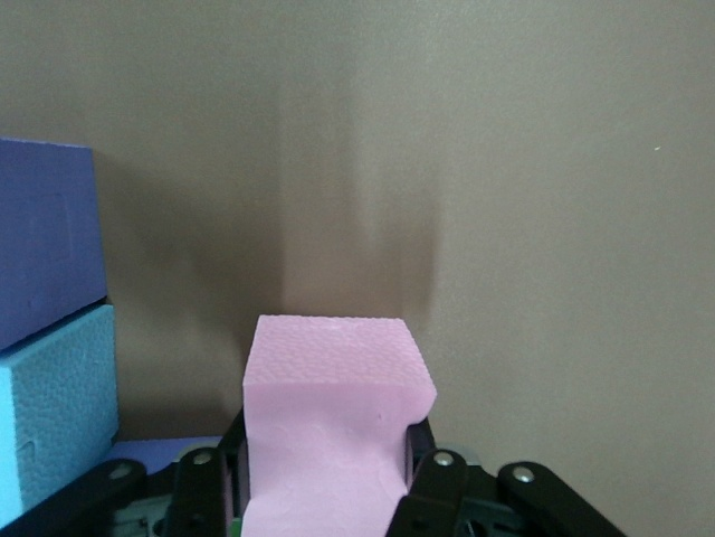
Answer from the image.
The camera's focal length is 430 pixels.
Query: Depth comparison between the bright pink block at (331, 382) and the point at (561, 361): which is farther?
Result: The point at (561, 361)
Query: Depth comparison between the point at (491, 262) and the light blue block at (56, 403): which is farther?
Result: The point at (491, 262)
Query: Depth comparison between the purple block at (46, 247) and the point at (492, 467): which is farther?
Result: The point at (492, 467)
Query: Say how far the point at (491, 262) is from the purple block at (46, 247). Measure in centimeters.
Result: 16.3 centimeters
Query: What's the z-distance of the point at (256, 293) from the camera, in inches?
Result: 7.1 inches
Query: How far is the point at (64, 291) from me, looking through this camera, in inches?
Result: 5.9 inches
